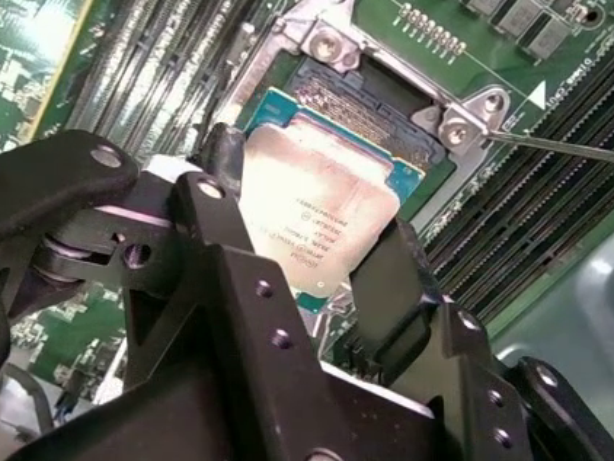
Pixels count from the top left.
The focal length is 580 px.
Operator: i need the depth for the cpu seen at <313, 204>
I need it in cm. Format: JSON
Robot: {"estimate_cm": 15.2}
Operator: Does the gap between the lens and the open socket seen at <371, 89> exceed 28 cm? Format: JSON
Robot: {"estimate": false}
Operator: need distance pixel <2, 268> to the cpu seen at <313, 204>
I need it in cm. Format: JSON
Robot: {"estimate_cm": 8.5}
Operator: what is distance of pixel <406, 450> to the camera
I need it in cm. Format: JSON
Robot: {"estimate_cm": 8.5}
